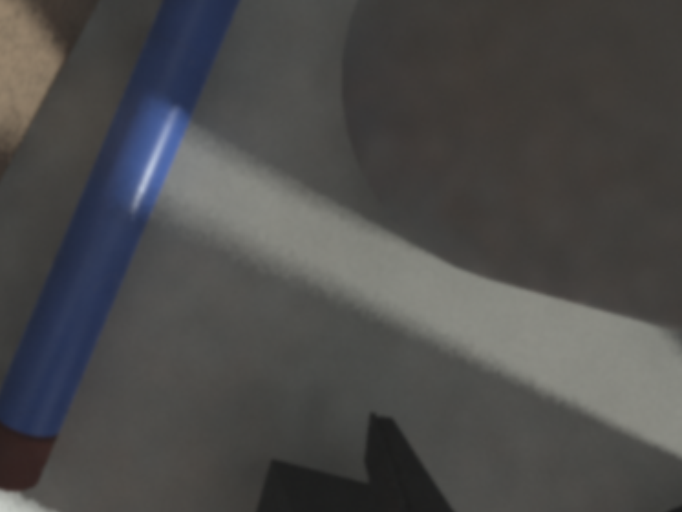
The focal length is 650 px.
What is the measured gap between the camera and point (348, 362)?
11.8cm

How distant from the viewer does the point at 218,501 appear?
0.373 ft

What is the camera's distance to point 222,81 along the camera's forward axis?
10.7 centimetres

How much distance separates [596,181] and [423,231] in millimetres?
50

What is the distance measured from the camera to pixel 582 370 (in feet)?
0.425

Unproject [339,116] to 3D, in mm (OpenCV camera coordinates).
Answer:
(-1, -24, 113)

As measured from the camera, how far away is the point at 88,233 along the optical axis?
0.093 m

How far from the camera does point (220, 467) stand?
113 mm

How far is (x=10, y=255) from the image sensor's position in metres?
0.100

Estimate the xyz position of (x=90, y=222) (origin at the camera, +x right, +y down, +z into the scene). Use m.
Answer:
(-0.038, -0.005, 0.093)

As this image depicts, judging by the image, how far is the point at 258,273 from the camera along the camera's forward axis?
0.367ft
